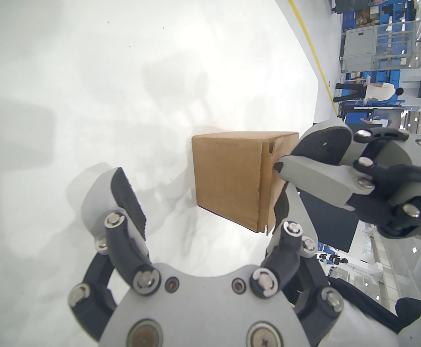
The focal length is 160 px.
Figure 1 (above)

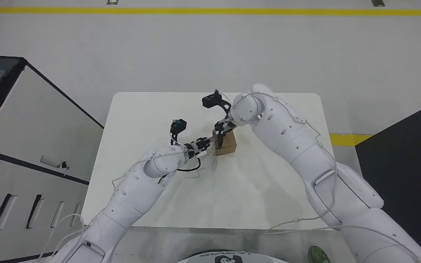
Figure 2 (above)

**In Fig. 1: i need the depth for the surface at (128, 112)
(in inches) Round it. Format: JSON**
{"result_in": 5}

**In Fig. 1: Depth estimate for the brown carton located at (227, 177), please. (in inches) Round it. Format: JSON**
{"result_in": 6}

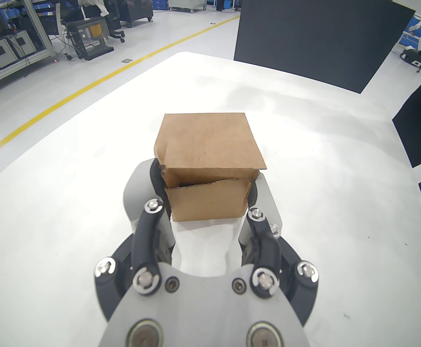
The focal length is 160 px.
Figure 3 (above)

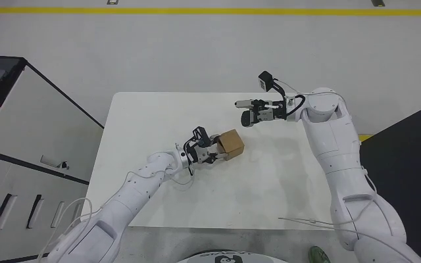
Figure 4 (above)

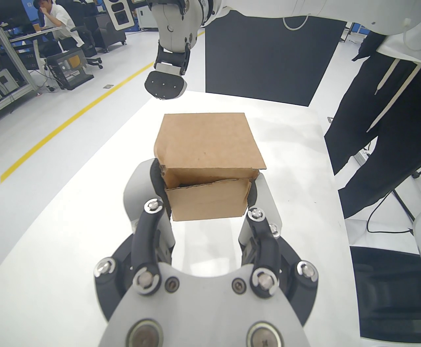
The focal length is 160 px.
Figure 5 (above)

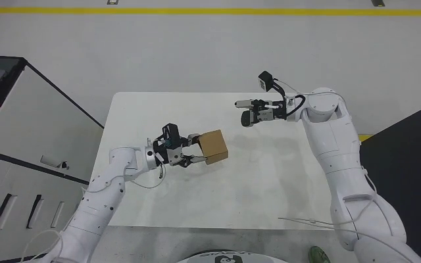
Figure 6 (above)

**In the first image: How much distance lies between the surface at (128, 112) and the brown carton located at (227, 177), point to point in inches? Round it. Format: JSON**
{"result_in": 4}

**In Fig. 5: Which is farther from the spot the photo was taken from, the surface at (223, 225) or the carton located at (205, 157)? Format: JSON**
{"result": "surface at (223, 225)"}

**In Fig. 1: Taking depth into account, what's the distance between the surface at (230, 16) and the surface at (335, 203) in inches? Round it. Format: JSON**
{"result_in": 9}

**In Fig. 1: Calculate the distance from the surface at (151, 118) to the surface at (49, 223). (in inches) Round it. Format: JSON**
{"result_in": 4}

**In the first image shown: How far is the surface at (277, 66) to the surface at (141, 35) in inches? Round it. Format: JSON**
{"result_in": 10}

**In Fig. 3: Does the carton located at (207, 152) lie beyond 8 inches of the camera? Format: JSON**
{"result": false}

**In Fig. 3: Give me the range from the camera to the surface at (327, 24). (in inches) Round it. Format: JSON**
{"result_in": 25}

